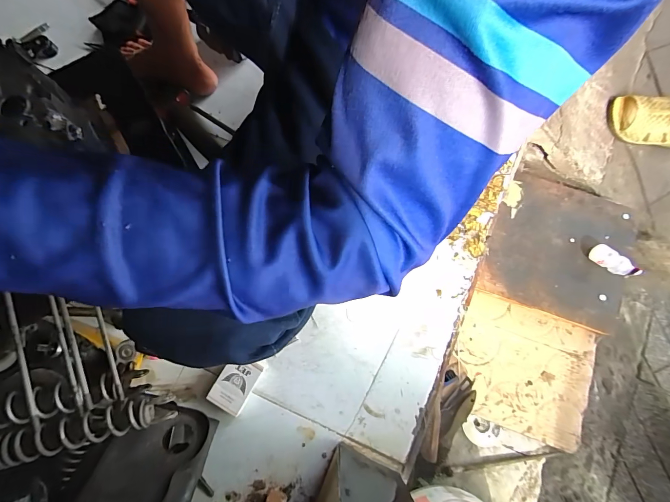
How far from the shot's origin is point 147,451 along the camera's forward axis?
50.1 cm

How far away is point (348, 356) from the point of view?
57.3cm

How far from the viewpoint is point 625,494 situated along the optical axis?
867 millimetres

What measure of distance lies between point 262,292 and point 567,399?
0.778 m

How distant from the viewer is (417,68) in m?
0.120

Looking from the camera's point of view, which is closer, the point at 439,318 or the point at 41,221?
the point at 41,221

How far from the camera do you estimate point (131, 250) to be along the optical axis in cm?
13.4

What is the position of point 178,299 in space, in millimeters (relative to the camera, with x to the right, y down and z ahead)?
(-69, 21, 148)

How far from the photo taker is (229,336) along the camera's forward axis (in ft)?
0.696

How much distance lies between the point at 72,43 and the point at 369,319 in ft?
2.801

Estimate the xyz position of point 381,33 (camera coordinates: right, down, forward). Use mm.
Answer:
(17, -79, 122)

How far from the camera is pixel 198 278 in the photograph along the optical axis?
0.142 metres

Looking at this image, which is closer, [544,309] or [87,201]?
[87,201]

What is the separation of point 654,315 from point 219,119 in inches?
49.52

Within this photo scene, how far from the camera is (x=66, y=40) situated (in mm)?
719

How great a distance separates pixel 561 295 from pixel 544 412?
240mm

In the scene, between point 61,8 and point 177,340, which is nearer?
point 177,340

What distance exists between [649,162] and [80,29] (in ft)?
4.715

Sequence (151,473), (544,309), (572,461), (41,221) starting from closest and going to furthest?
(41,221)
(151,473)
(544,309)
(572,461)

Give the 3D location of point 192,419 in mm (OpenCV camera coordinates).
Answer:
(-231, 273, 542)

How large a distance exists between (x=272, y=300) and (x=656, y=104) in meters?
1.080

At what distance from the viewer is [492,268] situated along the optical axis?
0.708 m

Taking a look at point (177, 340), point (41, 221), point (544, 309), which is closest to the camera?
point (41, 221)
